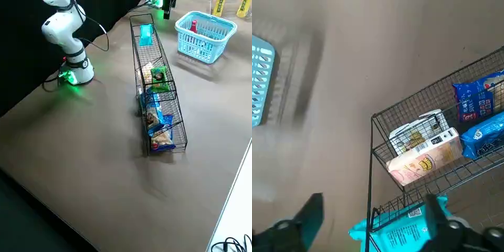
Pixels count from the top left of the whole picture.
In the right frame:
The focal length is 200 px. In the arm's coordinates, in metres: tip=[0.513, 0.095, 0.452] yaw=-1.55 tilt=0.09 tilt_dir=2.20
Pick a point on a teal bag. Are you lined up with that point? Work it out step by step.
Teal bag: pixel (396, 231)
Where the gripper would land: (395, 120)
Error right in the image ≈ 0.014 m
Error up in the image ≈ -0.073 m
Image right, in the arm's axes = (cos(yaw), sin(yaw)) = (cos(-1.55), sin(-1.55)) = (0.021, -1.000)
Image up, in the arm's axes = (-sin(yaw), cos(yaw)) = (1.000, 0.021)
Move = error right · image right + error up · image up = 0.014 · (0.021, -1.000) + (-0.073) · (1.000, 0.021) = (-0.073, -0.016) m
Target = tip + move = (0.513, 0.095) + (-0.073, -0.016) = (0.440, 0.079) m
Distance to move = √((-0.073)² + (-0.016)²) = 0.075 m
Lined up (within 0.02 m)? 0.075 ≥ 0.02, so no
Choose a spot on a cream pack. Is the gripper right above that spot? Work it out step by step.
Cream pack: pixel (425, 158)
Where the gripper would land: (395, 120)
Error right in the image ≈ 0.067 m
Error up in the image ≈ -0.049 m
Image right, in the arm's axes = (cos(yaw), sin(yaw)) = (cos(-1.55), sin(-1.55)) = (0.021, -1.000)
Image up, in the arm's axes = (-sin(yaw), cos(yaw)) = (1.000, 0.021)
Move = error right · image right + error up · image up = 0.067 · (0.021, -1.000) + (-0.049) · (1.000, 0.021) = (-0.048, -0.068) m
Target = tip + move = (0.513, 0.095) + (-0.048, -0.068) = (0.465, 0.027) m
Distance to move = √((-0.048)² + (-0.068)²) = 0.083 m
Lined up (within 0.02 m)? 0.083 ≥ 0.02, so no
